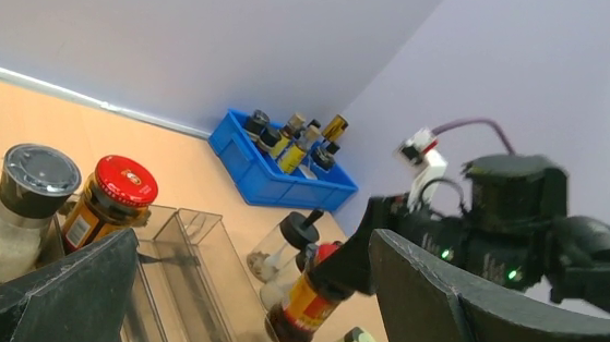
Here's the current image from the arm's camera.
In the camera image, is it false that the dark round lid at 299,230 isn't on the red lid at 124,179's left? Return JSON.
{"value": "no"}

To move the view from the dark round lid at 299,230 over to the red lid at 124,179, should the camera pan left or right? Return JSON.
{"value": "left"}

